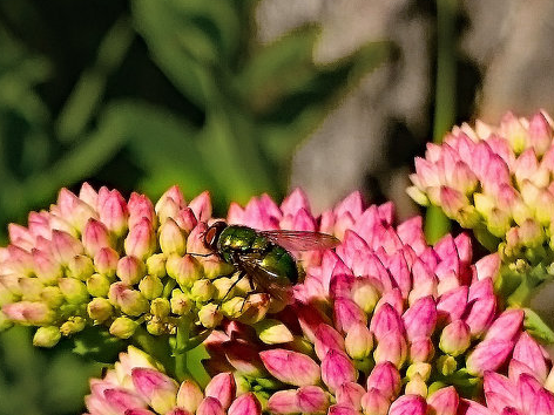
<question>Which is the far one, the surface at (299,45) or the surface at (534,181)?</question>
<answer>The surface at (299,45) is further.</answer>
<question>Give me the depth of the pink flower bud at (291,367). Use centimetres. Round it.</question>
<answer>Roughly 13 centimeters from the viewpoint.</answer>
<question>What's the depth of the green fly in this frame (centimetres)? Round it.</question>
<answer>Close to 14 centimeters.</answer>
